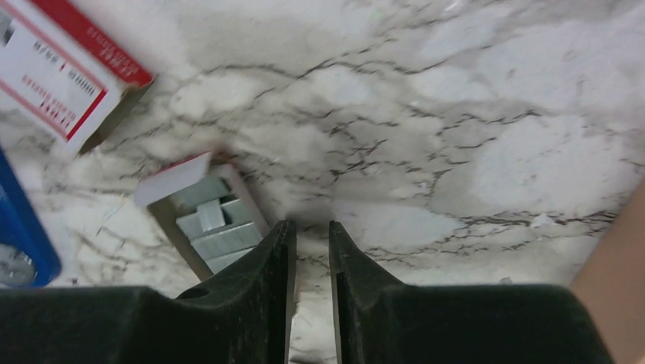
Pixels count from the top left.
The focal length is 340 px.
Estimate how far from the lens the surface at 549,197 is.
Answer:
Roughly 14.0 cm.
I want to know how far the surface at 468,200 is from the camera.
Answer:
Roughly 14.3 cm.
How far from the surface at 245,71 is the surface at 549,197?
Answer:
Roughly 13.3 cm.
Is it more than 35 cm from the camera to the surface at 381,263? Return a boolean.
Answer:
False
